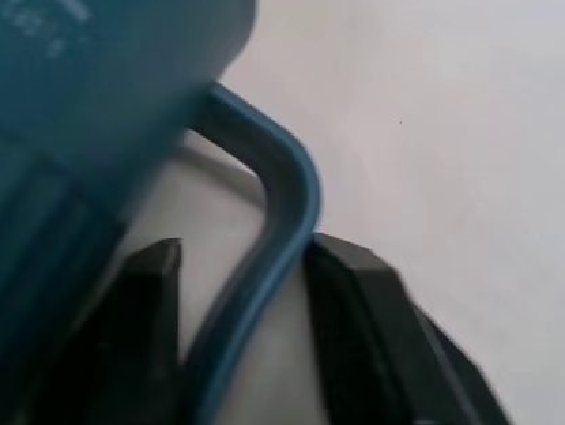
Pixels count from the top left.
Estimate depth: the point at column 270, row 165. Use millimeters. Answer in a sentence. Answer: The point at column 270, row 165 sits about 92 mm away.
Estimate depth: the point at column 354, row 334. Use millimeters. Answer in a sentence. Answer: The point at column 354, row 334 sits about 72 mm away.
Estimate depth: the point at column 208, row 369. Use millimeters. Answer in a sentence. Answer: The point at column 208, row 369 sits about 78 mm away.
